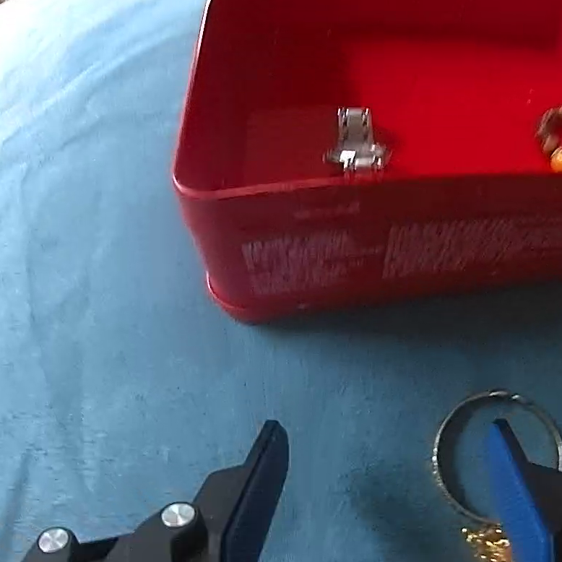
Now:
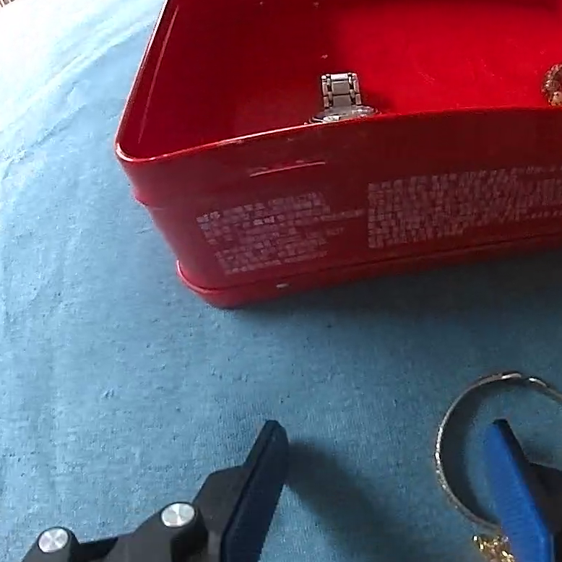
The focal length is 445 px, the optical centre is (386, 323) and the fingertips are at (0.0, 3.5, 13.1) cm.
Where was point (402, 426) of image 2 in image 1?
[404, 432]
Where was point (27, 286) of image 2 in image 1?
[53, 290]
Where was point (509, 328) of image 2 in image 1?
[499, 352]
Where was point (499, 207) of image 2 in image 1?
[496, 249]
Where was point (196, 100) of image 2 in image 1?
[227, 130]
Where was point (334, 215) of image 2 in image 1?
[358, 251]
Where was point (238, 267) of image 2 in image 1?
[268, 289]
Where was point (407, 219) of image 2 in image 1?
[417, 256]
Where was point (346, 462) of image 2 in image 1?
[355, 462]
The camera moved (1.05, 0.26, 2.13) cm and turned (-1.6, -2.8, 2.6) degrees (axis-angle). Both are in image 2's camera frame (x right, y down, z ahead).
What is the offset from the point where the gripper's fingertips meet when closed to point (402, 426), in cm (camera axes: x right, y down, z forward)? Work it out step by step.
Match in image 1: (404, 432)
Lens distortion: small
With the camera's turn undone = (404, 432) rotated by (1.6, 2.8, -2.6) degrees = (430, 418)
Disparity in x = 430 - 402 = 28 px
Pixels from centre = 430 - 386 = 44 px
Depth = (focal length * move right - pixels from centre * move ahead) / disparity = (445 * 1.05 - 44 * 2.13) / 28 = (467.25 - 93.72) / 28 = 373.53 / 28 = 13.3 cm
Right of the camera = (x - centre x) * depth / focal length = (402 - 386) * 13.3 / 445 = 0.5 cm
Down from the camera = (y - centre y) * depth / focal length = (426 - 323) * 13.3 / 445 = 3.1 cm
From the fingertips = (right, down, depth) - fingertips = (0.5, 3.1, 13.3) - (0.0, 3.5, 13.1) = (0.5, -0.4, 0.2) cm
Would the fingertips close on that exact spot? yes
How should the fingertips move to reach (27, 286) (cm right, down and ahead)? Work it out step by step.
Match in image 1: (53, 290)
Lens distortion: too large to triangulate
Depth by eye: about 14.3 cm
Right of the camera: about -15.3 cm
Down from the camera: about -1.6 cm
From the fingertips = (right, down, depth) - fingertips = (-15.3, -1.6, 14.3) - (0.0, 3.5, 13.1) = (-15.3, -5.1, 1.2) cm
Would the fingertips close on that exact spot? no
